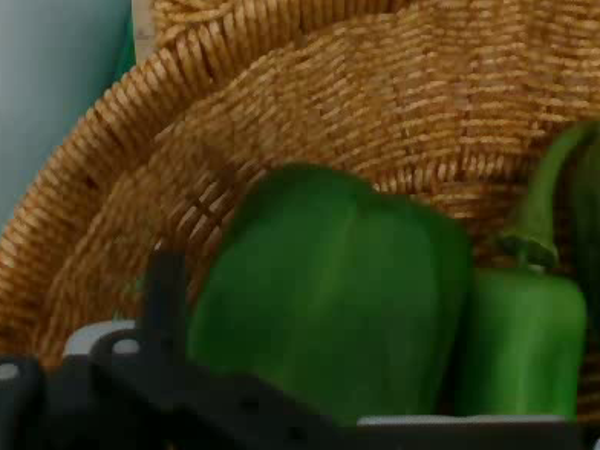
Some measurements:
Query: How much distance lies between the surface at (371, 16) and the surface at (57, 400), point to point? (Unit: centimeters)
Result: They're about 13.8cm apart.
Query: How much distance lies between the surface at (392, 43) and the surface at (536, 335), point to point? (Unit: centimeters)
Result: They're about 8.0cm apart.
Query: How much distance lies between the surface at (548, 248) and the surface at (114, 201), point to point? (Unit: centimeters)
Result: They're about 11.0cm apart.
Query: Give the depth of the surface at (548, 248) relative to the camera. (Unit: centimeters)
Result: Its depth is about 23.8cm.
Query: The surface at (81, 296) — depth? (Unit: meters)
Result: Maybe 0.239m.
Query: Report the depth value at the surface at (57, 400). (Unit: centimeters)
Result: Around 13.2cm.
